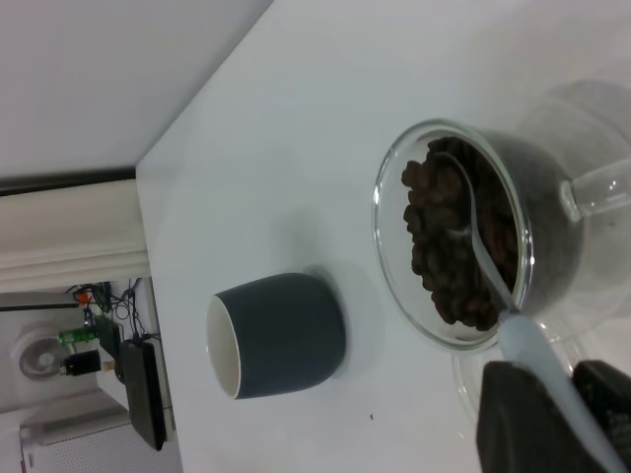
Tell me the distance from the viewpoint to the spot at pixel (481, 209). Roughly 218 mm from the viewpoint.
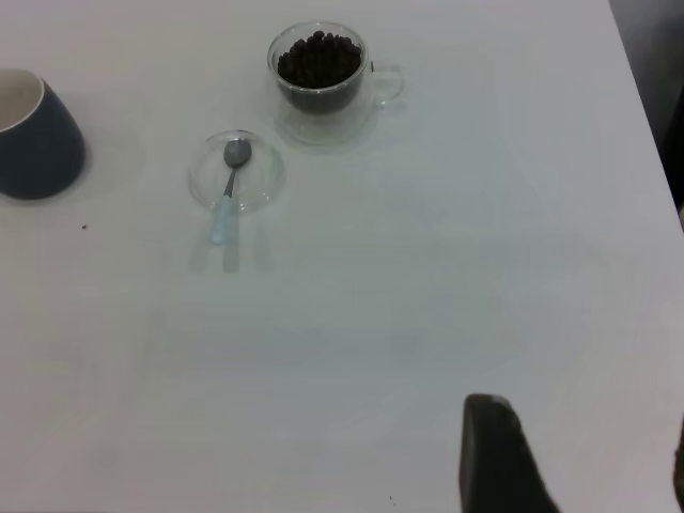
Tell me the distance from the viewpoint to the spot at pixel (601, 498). Roughly 438 mm from the viewpoint.
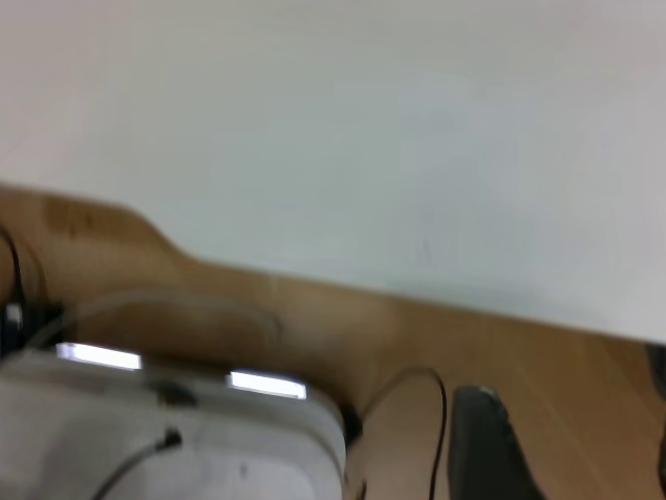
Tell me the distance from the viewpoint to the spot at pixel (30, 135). Roughly 411 mm from the viewpoint.
